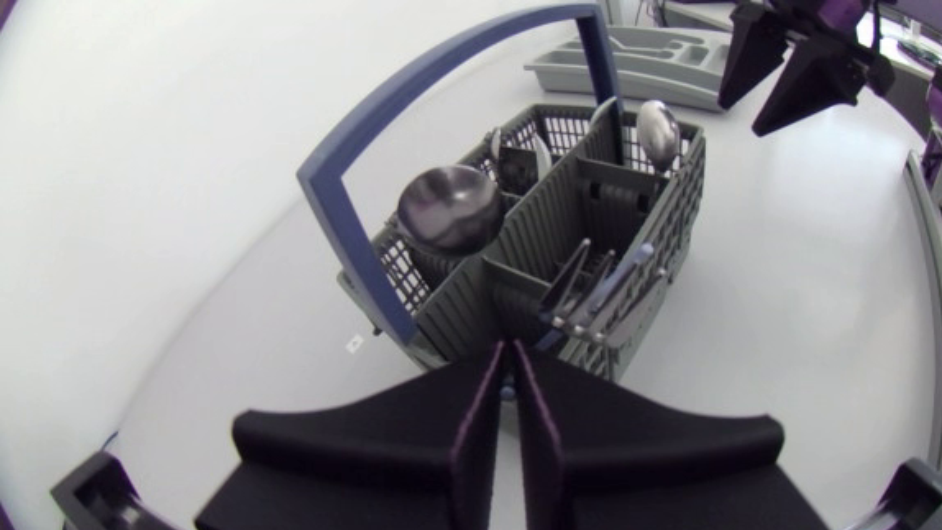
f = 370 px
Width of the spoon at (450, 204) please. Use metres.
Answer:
0.041
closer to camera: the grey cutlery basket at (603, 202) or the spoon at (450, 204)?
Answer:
spoon
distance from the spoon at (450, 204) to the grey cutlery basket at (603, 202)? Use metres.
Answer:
0.140
